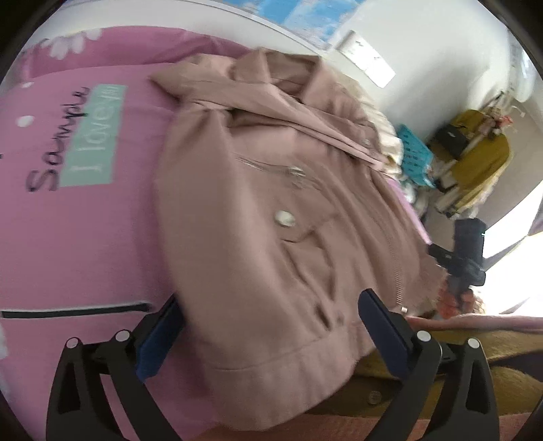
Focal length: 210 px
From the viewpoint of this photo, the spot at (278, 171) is 20.8 cm away.
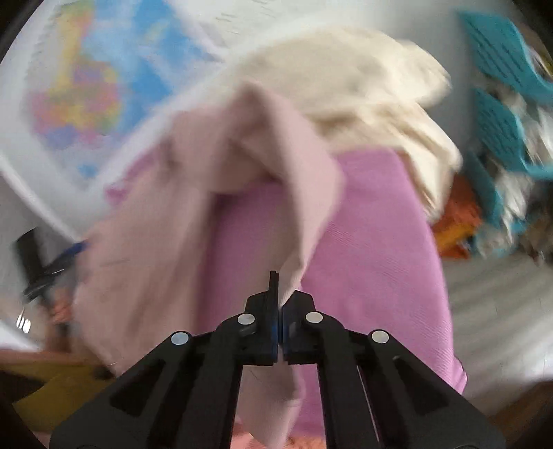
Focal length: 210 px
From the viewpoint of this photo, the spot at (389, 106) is 20.8 cm away.
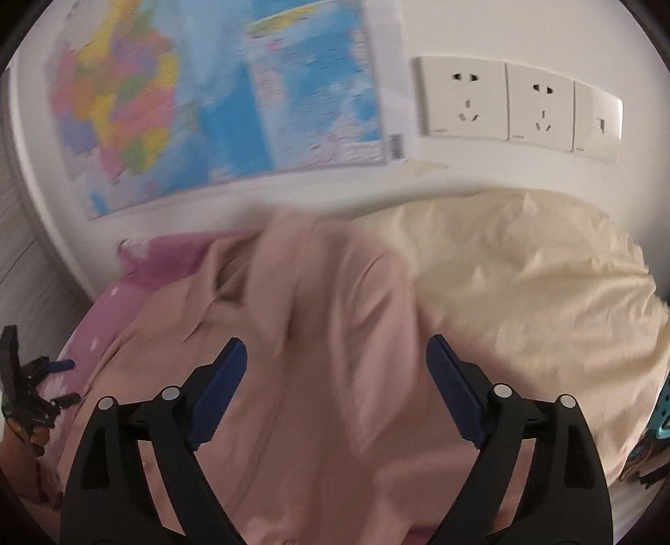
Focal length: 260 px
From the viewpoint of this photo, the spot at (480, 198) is 21.9 cm away.
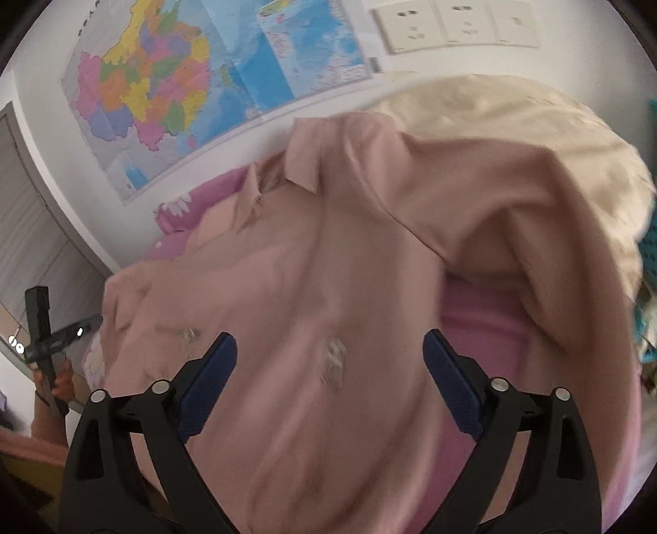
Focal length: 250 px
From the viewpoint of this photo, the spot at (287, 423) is 15.9 cm away.
